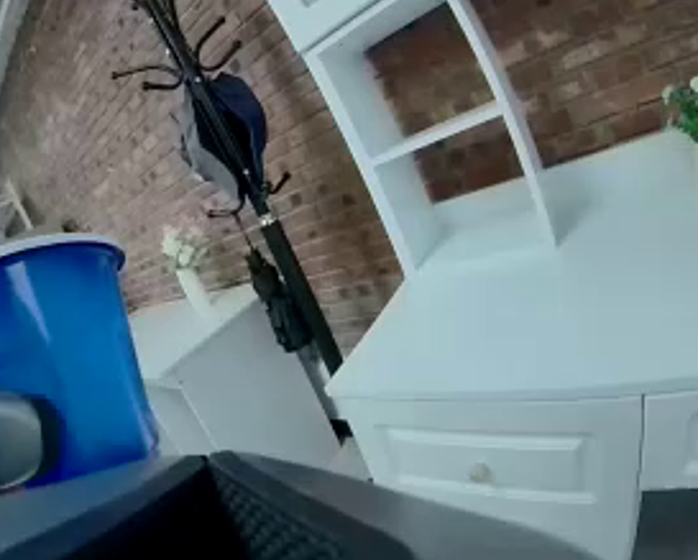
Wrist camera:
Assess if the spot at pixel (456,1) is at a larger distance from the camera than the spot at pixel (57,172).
no

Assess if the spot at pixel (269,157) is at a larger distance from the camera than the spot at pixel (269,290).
yes

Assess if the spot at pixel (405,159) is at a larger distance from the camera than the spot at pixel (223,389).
no

